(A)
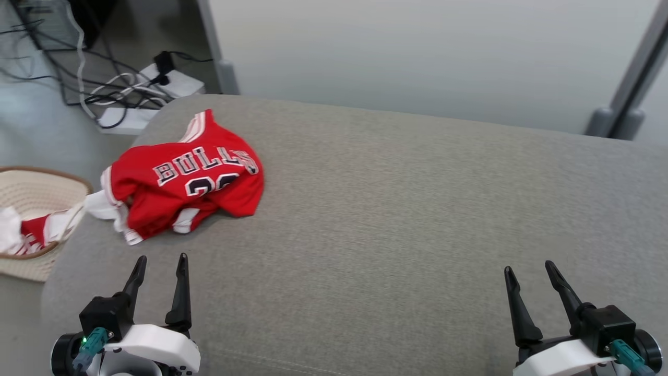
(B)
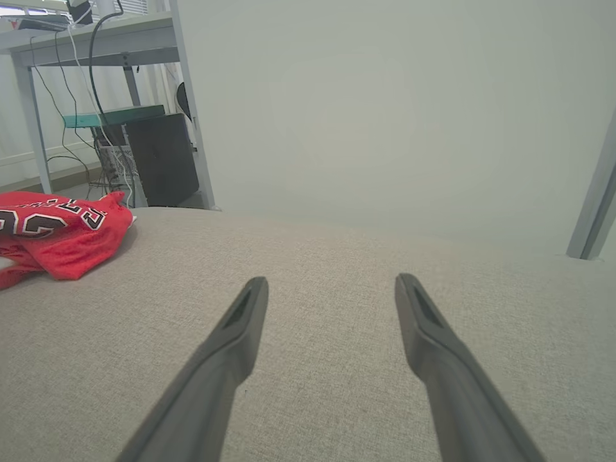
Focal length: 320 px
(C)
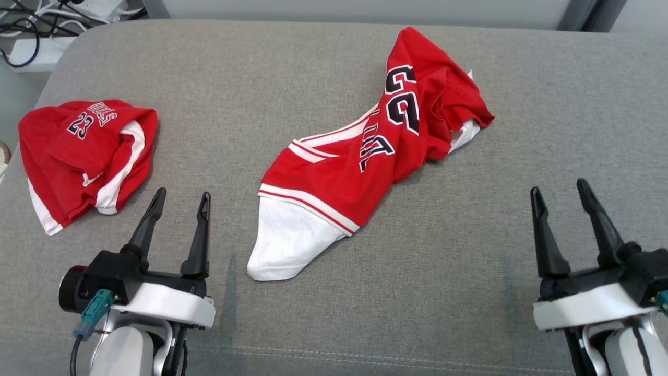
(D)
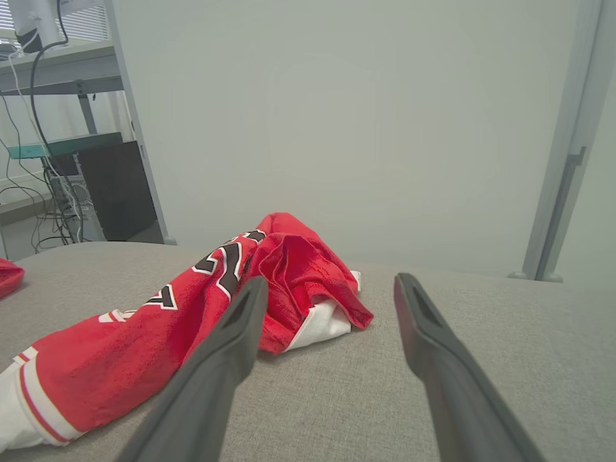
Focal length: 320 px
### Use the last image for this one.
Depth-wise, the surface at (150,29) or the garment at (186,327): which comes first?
garment at (186,327)

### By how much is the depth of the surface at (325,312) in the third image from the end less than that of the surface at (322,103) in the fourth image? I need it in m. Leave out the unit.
0.40

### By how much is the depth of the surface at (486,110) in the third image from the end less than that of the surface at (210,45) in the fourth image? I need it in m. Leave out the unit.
0.11

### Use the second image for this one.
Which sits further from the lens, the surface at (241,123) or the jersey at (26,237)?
surface at (241,123)

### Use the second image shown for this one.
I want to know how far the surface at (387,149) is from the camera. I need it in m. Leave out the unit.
0.75

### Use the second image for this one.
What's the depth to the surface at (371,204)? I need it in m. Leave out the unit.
0.82

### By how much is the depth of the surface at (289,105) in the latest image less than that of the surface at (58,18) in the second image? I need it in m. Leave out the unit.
0.57

